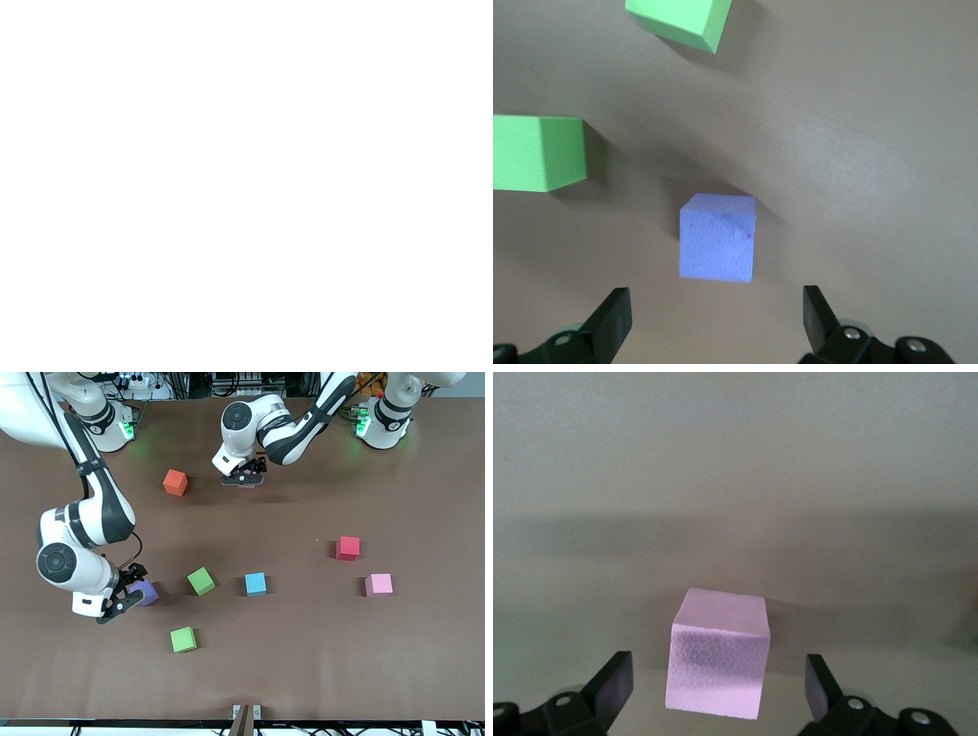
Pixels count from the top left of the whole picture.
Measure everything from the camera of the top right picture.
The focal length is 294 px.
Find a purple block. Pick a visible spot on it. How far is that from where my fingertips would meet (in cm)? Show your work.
Where the fingertips would meet: at (718, 289), depth ≈ 16.4 cm
Purple block: at (717, 237), depth ≈ 22.7 cm
Forward = object depth − fingertip depth = 22.7 − 16.4 = 6.3 cm
Right of the fingertips ≈ -0.4 cm
Down from the fingertips ≈ -1.8 cm
Total distance = √(forward² + right² + down²) = √(6.3² + (-0.4)² + (-1.8)²) = 6.6 cm
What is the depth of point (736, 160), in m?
0.275
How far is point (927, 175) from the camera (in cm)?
26.6
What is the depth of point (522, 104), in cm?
27.9
